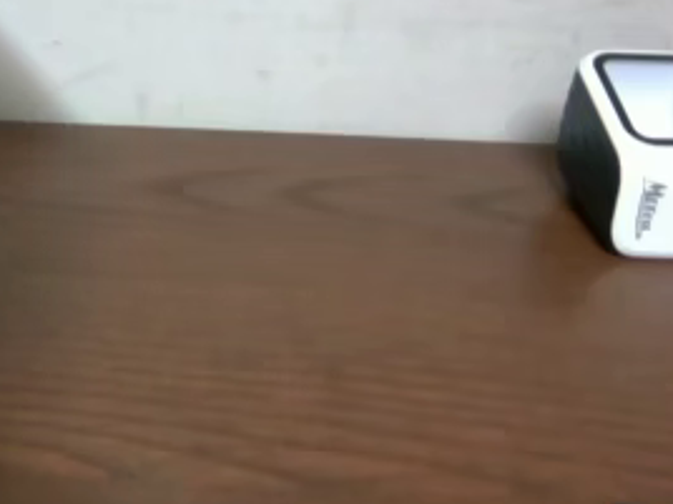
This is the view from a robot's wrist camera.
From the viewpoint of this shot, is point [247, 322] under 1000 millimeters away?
Yes
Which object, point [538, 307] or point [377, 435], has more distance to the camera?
Point [538, 307]
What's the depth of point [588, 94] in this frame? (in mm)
528 millimeters
